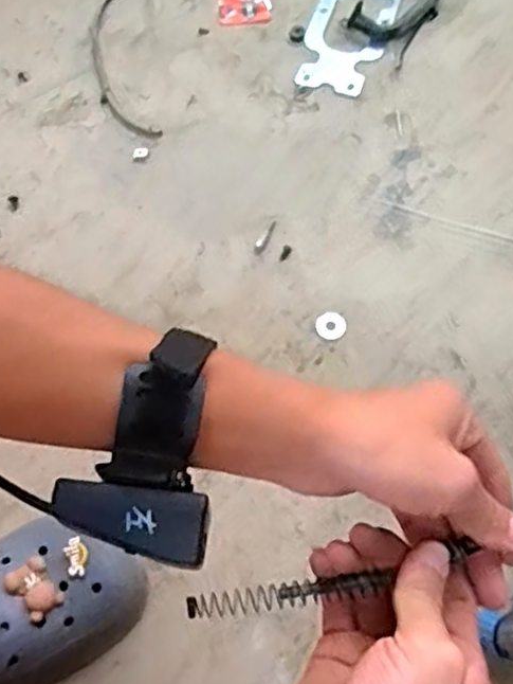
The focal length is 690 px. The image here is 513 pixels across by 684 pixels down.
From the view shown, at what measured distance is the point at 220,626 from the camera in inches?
22.10

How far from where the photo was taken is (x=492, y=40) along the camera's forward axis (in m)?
0.861

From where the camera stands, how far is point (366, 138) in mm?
784

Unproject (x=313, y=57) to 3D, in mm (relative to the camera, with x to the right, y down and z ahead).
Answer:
(72, -358, 848)

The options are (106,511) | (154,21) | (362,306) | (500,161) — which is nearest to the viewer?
(106,511)

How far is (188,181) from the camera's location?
75.8 centimetres

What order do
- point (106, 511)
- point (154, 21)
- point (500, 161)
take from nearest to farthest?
1. point (106, 511)
2. point (500, 161)
3. point (154, 21)

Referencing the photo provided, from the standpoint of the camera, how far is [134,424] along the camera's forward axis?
0.297 m

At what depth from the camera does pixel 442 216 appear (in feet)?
2.453

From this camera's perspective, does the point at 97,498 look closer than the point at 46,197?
Yes

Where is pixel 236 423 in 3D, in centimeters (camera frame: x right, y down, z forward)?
(-0.9, 3.5, 30.8)

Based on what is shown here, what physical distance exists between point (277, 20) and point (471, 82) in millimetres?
258

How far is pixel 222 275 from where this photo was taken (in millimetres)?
714

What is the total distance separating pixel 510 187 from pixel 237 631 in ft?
1.747

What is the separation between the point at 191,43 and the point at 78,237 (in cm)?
32.2

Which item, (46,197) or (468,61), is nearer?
(46,197)

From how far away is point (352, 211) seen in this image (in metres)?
0.745

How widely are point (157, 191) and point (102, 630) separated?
0.442m

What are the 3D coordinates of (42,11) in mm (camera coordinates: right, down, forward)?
(-286, -443, 870)

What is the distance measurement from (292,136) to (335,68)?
0.402ft

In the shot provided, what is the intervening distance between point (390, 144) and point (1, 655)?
0.629 meters

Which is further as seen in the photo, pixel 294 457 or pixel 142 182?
pixel 142 182

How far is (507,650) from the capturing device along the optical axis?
528 millimetres
